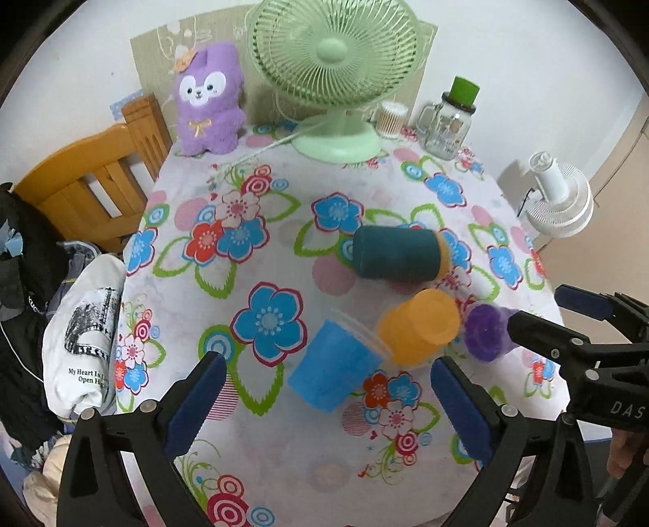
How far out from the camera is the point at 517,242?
1.205ft

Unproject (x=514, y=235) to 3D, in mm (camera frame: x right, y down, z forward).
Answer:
(359, -90, 373)

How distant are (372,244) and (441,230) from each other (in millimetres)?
161

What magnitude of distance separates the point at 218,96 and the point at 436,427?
1.892 ft

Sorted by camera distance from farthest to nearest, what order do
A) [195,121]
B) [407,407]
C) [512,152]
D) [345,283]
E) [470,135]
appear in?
[512,152] > [470,135] > [195,121] > [345,283] > [407,407]

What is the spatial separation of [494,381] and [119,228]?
3.119 feet

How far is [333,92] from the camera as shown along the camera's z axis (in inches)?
9.96

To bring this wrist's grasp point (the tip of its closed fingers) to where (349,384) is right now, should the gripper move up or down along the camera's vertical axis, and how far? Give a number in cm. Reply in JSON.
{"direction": "down", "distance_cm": 5.5}

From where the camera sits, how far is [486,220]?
378 millimetres

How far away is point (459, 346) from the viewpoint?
0.28 meters

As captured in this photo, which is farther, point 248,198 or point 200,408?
point 248,198

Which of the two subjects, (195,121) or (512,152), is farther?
(512,152)

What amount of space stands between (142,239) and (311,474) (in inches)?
15.44

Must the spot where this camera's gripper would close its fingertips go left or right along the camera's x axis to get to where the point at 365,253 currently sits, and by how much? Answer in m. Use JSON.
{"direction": "right", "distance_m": 0.042}

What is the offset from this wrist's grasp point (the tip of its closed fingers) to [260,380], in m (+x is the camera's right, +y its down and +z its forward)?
(-0.070, 0.069, 0.113)

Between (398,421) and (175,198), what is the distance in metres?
0.45

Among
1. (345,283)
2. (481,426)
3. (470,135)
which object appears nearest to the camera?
(481,426)

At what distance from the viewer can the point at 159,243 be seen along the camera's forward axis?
0.31 m

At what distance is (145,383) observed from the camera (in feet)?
0.73

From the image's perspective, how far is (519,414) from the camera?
0.190 feet

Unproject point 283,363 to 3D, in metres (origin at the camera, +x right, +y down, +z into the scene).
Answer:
(-0.046, 0.086, 0.254)

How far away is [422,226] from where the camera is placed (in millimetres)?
353

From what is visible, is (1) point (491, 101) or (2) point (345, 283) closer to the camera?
(2) point (345, 283)

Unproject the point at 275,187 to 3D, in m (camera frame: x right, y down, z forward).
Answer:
(-0.080, -0.149, 0.364)

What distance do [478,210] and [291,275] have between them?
0.36 metres

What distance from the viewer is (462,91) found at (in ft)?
1.00

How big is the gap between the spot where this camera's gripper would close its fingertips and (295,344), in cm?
14.2
